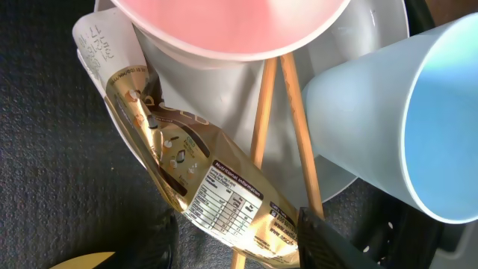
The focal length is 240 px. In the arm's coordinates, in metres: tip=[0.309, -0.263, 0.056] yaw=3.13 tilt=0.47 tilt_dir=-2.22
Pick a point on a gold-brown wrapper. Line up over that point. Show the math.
Gold-brown wrapper: at (213, 185)
Going straight down, the gripper lands at: (230, 211)
Error right in the picture ~ -0.007 m
Error up in the picture ~ 0.012 m
Picture right, in the arm's axes = (cos(yaw), sin(yaw)) = (cos(3.13), sin(3.13)) = (-1.000, 0.012)
Picture up, in the arm's axes = (-sin(yaw), cos(yaw)) = (-0.012, -1.000)
Move = error right * picture right + error up * picture up = -0.007 * (-1.000, 0.012) + 0.012 * (-0.012, -1.000) = (0.007, -0.012) m
Goal = tip + move = (0.309, -0.263) + (0.007, -0.012) = (0.316, -0.275) m
Distance to move = sqrt(0.007**2 + (-0.012)**2) = 0.014 m
Already lined up (within 0.02 m)? 0.014 < 0.02, so yes
